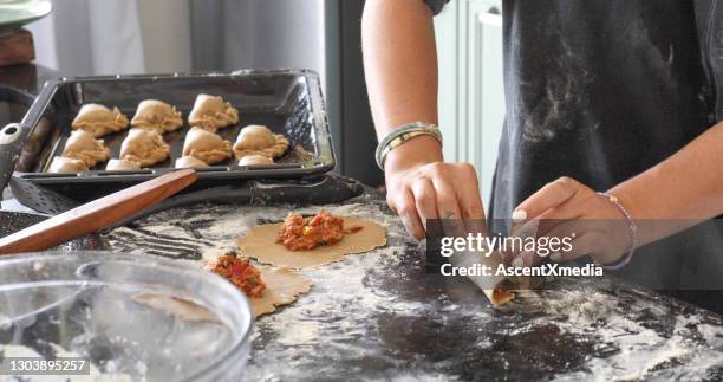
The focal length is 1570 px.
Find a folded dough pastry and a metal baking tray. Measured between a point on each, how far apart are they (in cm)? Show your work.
Folded dough pastry: at (99, 120), depth ≈ 178.3 cm
Metal baking tray: at (180, 91), depth ≈ 189.8 cm
Offset across the image ≈ 8.7 cm
Depth offset = 189.8 − 178.3 = 11.5 cm
Distance = √(offset across the image² + depth offset²) = √(8.7² + 11.5²) = 14.4 cm
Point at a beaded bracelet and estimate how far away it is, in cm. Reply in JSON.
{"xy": [632, 233], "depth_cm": 134.9}
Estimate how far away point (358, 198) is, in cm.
154.5
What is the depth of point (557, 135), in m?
1.541
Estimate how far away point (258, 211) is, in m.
1.513
